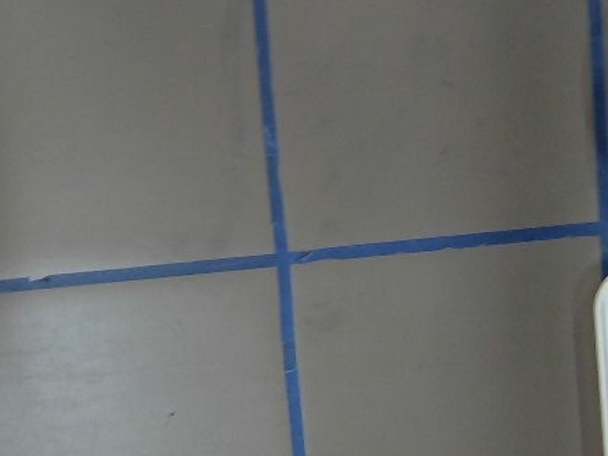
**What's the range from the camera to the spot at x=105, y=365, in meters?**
0.478 meters

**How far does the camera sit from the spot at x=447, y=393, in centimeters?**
48.5 centimeters

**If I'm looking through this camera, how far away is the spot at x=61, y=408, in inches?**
18.8 inches

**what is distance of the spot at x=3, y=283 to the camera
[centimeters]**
47.4 centimeters

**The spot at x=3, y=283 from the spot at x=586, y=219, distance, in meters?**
0.436 meters

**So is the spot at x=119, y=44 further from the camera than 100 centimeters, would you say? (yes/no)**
No

